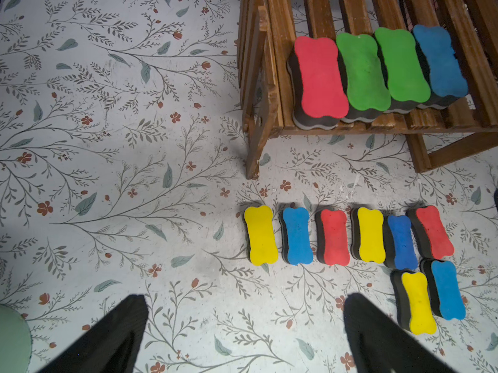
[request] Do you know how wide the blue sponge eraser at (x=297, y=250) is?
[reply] 36 mm
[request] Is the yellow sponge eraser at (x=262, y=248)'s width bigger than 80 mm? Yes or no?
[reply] no
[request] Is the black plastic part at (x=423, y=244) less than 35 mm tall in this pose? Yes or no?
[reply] yes
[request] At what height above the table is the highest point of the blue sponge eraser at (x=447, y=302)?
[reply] 18 mm
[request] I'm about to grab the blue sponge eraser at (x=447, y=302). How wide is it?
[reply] 42 mm
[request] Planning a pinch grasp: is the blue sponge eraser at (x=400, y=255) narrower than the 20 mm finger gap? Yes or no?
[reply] no
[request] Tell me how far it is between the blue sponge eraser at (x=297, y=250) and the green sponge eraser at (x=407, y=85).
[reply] 201 mm
